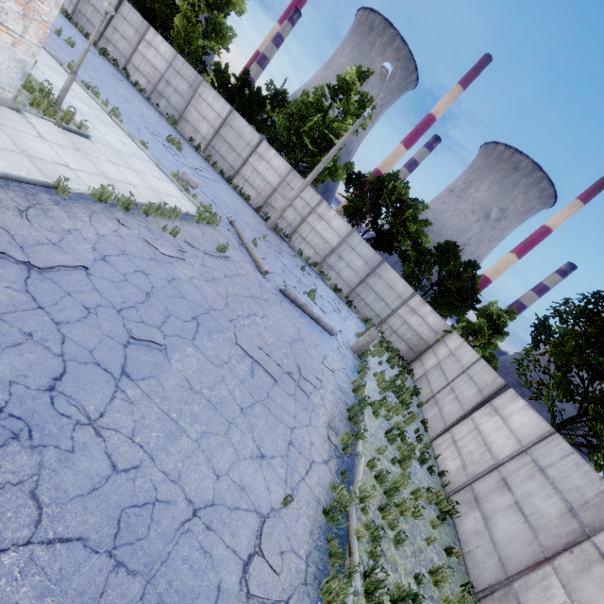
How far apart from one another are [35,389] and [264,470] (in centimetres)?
341

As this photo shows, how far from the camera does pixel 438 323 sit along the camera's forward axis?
64.5ft

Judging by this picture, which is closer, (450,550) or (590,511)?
(590,511)

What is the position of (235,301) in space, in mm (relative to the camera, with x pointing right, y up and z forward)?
(-1919, 14, 8711)

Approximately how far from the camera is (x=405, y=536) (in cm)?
600

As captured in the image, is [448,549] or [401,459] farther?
[401,459]

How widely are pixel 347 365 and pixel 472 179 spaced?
87327 mm

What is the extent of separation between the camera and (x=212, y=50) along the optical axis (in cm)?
2433

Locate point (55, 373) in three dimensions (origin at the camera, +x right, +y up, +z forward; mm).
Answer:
(-3058, -883, 3742)

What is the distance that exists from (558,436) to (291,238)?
16853mm

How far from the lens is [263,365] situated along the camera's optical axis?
23.8 feet

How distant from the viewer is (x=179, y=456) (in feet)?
13.6

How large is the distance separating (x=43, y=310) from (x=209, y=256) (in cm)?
576

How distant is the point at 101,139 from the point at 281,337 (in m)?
9.06

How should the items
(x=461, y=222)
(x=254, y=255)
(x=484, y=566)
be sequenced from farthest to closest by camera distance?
(x=461, y=222)
(x=254, y=255)
(x=484, y=566)

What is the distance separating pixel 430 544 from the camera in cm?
680

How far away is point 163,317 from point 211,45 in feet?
87.0

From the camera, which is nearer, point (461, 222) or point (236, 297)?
point (236, 297)

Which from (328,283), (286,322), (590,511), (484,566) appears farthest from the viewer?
(328,283)

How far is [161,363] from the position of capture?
5.08 meters

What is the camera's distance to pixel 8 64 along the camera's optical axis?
693cm

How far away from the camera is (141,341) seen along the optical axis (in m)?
5.05

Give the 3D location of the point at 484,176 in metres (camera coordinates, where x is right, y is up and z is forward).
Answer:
(46.83, 32.06, 77.44)
